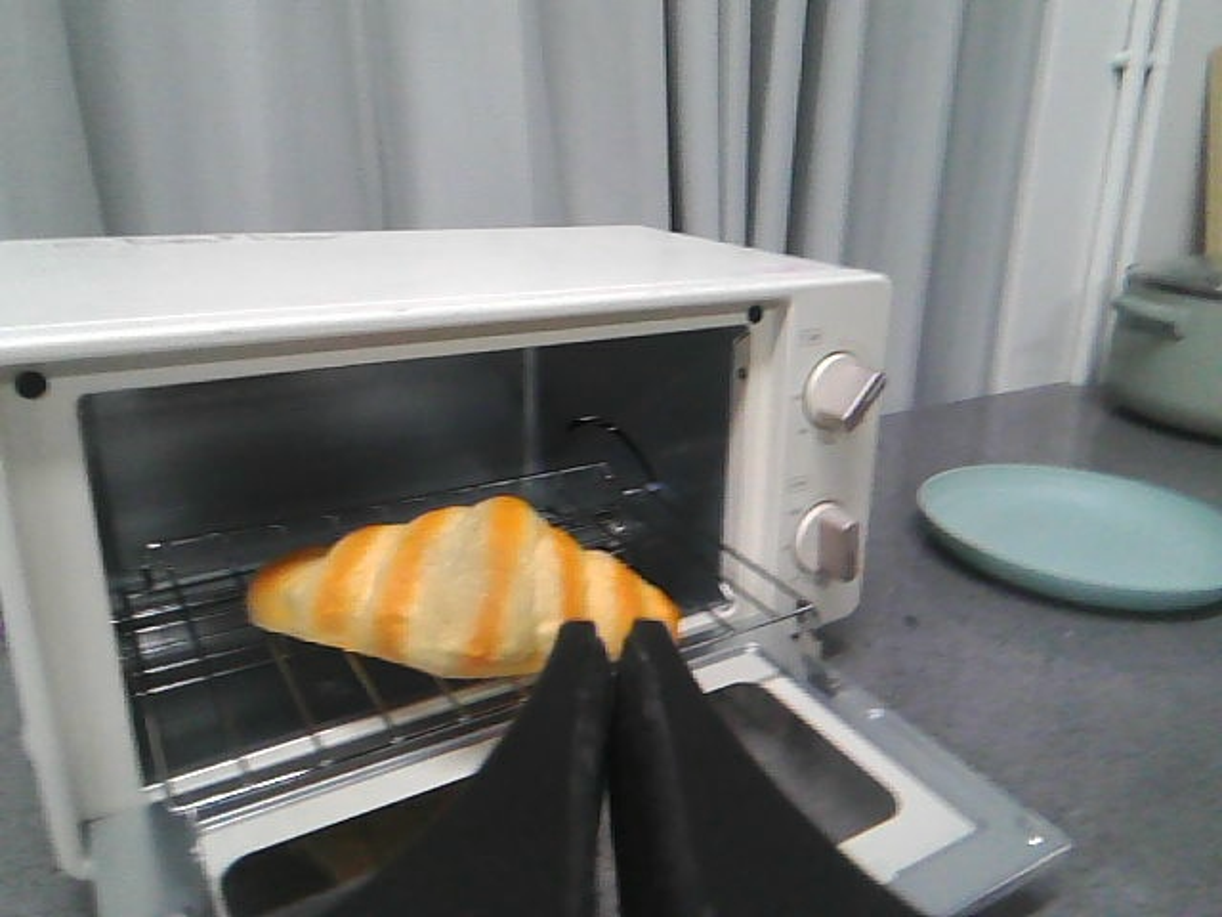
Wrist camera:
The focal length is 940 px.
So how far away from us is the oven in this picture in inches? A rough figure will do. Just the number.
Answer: 20
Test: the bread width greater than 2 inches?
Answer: yep
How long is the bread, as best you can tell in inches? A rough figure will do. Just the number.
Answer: 5
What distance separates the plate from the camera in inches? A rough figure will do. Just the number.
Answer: 24
